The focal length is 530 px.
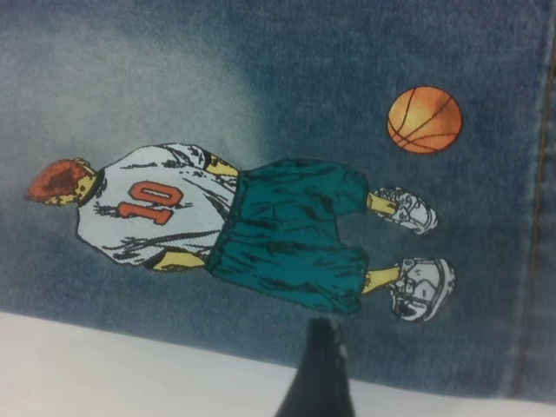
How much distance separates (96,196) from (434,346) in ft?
0.426

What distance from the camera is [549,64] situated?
17.9 cm

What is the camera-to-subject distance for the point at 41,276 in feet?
0.646

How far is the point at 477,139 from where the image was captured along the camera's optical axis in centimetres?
18.2

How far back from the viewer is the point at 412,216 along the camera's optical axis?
7.13 inches

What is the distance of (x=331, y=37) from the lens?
194 millimetres

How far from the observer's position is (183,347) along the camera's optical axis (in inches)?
7.27

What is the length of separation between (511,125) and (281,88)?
0.264ft

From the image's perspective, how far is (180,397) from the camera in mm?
183

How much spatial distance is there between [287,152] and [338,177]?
0.021m

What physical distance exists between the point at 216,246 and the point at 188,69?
69 millimetres

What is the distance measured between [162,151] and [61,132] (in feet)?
0.139

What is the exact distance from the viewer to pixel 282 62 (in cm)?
19.6

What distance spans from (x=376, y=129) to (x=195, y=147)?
0.218 ft

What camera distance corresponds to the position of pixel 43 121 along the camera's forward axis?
0.208 meters

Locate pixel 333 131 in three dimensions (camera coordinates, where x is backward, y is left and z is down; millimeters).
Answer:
(-191, -22, -30)

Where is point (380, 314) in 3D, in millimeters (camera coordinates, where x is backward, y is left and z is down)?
(-177, -36, 34)

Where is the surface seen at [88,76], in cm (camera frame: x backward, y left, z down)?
(-20.8, 7.2, -5.4)
